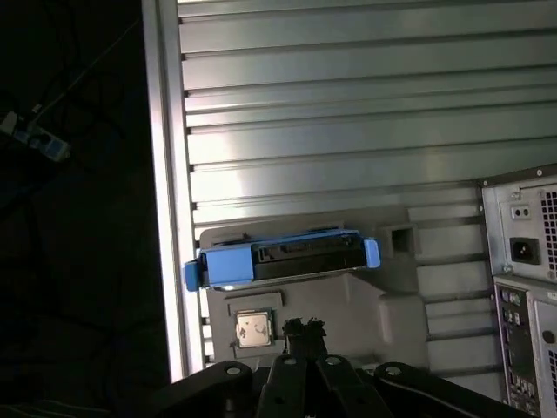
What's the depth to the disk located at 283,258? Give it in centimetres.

20.2 centimetres

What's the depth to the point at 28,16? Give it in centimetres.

117.2 centimetres

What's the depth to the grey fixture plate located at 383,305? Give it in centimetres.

21.4 centimetres

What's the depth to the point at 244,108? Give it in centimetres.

35.8 centimetres

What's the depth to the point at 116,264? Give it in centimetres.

115.1 centimetres

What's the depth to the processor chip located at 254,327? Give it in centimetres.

33.1 centimetres

